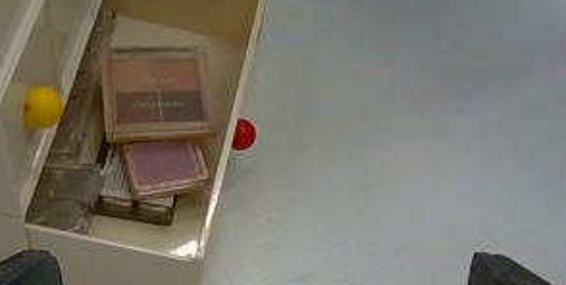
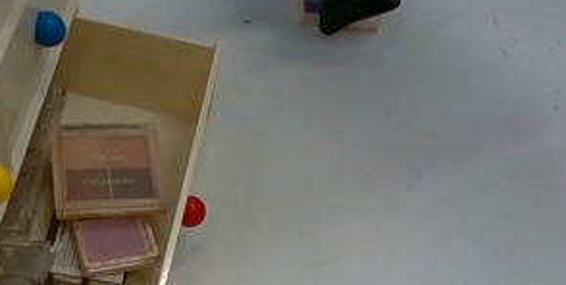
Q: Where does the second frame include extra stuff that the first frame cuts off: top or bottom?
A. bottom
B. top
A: B
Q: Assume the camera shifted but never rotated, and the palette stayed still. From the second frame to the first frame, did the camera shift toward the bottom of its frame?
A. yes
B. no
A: A
